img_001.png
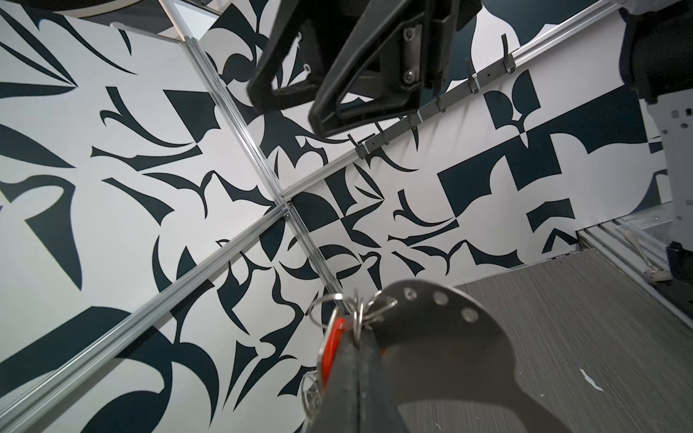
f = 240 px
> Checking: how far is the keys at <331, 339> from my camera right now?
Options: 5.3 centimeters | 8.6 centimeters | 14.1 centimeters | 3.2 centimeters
8.6 centimeters
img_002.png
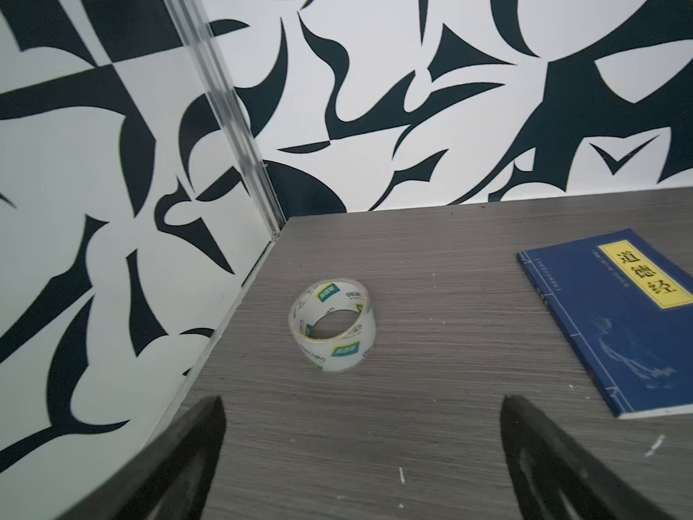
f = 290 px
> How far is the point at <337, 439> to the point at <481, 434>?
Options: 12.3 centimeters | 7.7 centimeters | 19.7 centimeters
12.3 centimeters
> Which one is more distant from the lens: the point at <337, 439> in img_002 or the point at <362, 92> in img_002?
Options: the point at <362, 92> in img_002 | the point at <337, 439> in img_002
the point at <362, 92> in img_002
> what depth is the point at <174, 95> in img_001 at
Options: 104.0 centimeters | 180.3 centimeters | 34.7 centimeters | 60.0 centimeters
60.0 centimeters
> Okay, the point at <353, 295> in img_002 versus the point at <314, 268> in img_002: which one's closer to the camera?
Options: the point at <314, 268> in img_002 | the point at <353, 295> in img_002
the point at <353, 295> in img_002
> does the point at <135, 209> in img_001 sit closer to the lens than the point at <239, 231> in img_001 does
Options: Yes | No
Yes
